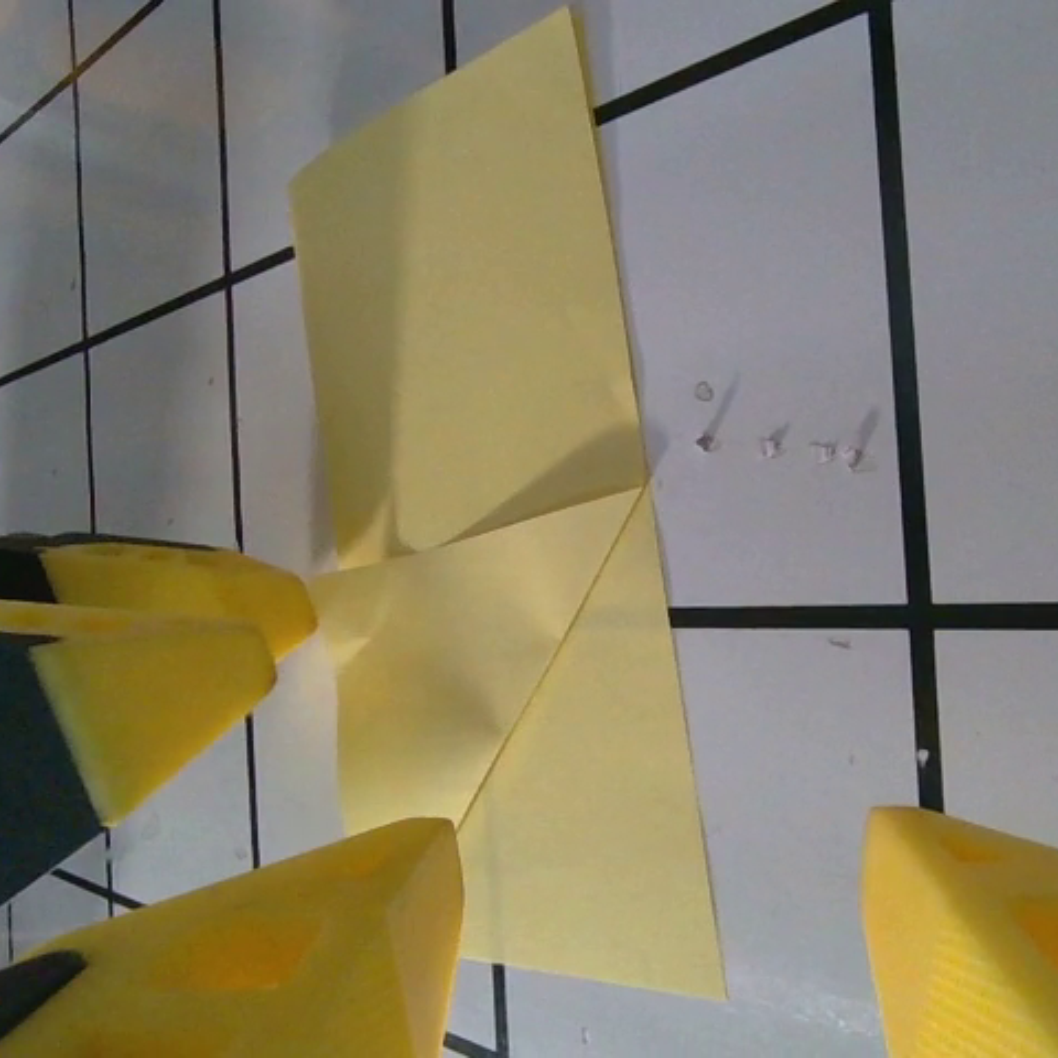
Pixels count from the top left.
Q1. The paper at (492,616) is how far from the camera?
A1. approximately 19.3 cm

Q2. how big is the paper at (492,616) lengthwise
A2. approximately 20.0 cm

